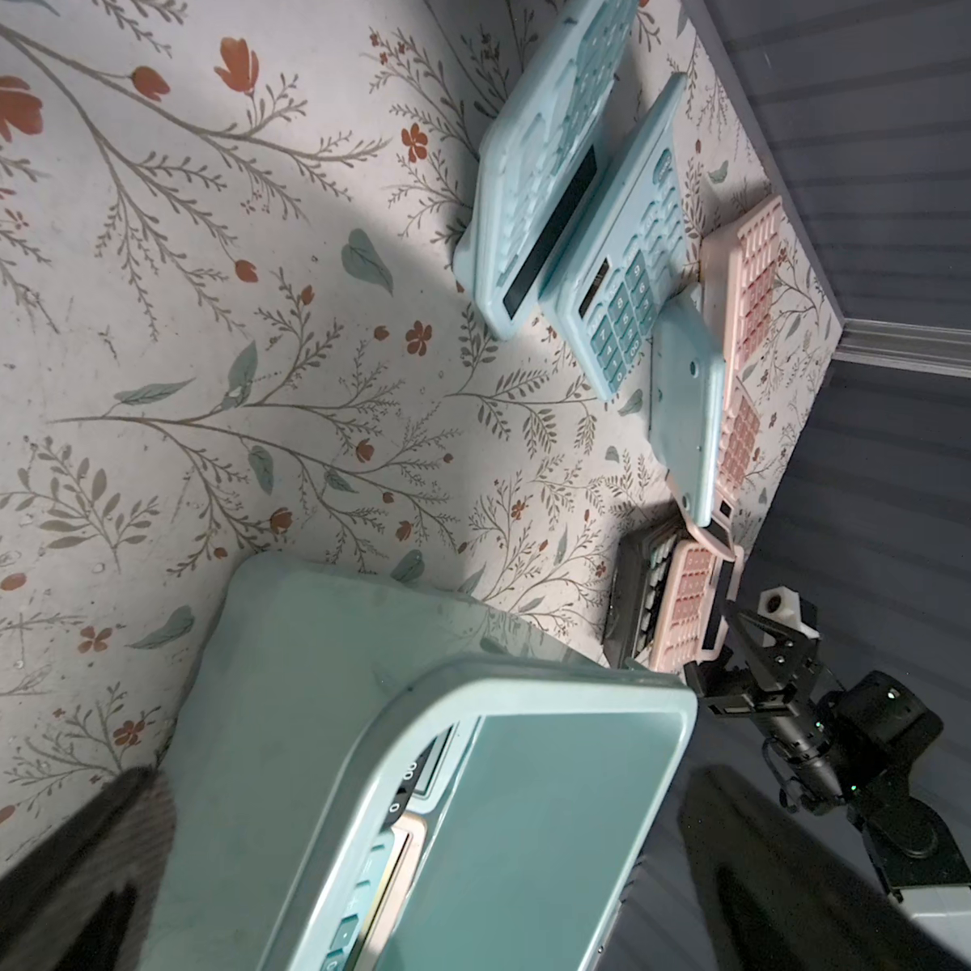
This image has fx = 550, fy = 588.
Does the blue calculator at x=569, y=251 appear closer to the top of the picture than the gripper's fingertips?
yes
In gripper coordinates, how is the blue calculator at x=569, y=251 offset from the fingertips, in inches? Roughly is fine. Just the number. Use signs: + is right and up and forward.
[3, 2, 10]
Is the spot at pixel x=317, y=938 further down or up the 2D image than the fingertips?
down
